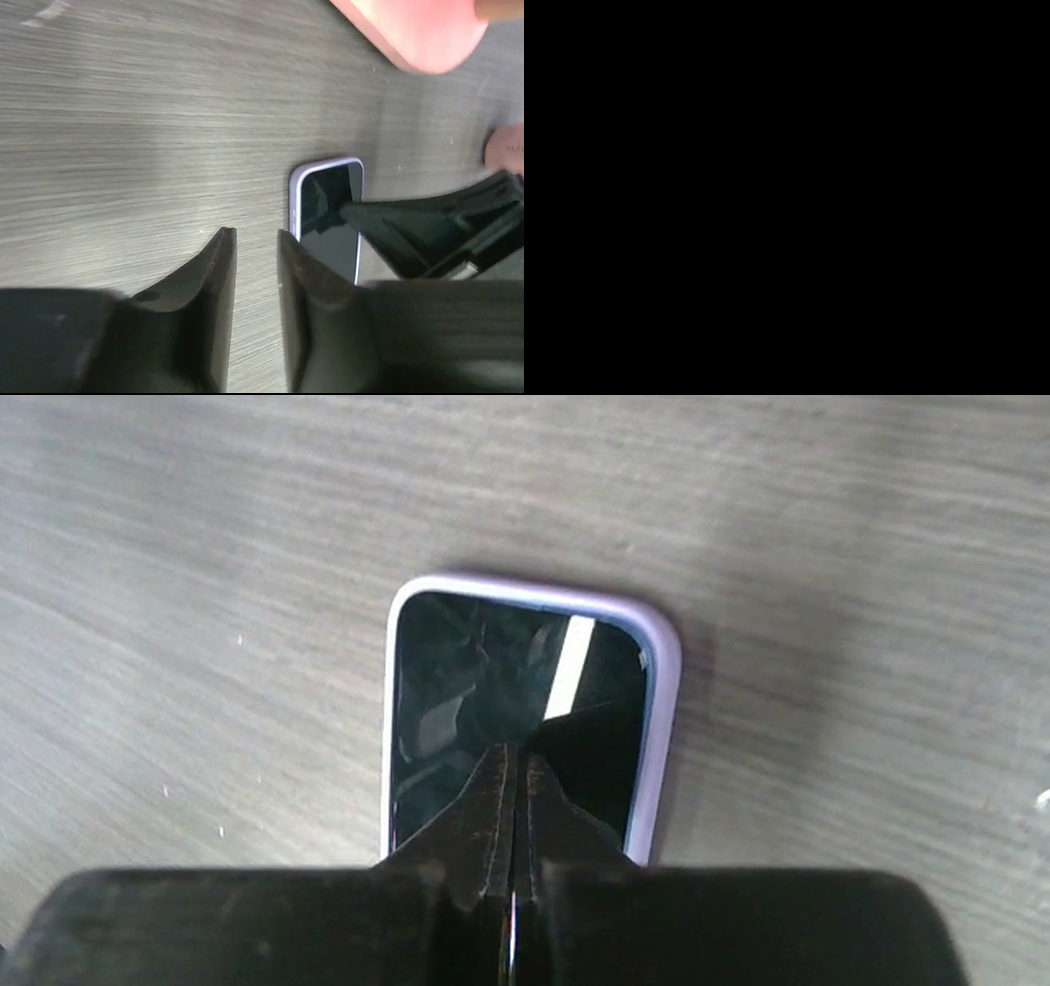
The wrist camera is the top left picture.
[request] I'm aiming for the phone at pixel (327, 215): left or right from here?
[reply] Right
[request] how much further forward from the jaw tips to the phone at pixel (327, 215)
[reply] 81 millimetres
